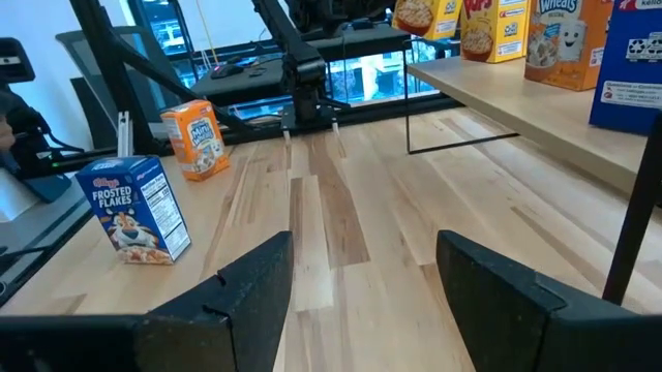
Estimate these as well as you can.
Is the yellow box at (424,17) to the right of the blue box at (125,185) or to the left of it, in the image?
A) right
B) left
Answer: A) right
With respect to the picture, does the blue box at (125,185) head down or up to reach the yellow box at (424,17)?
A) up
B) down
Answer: A) up
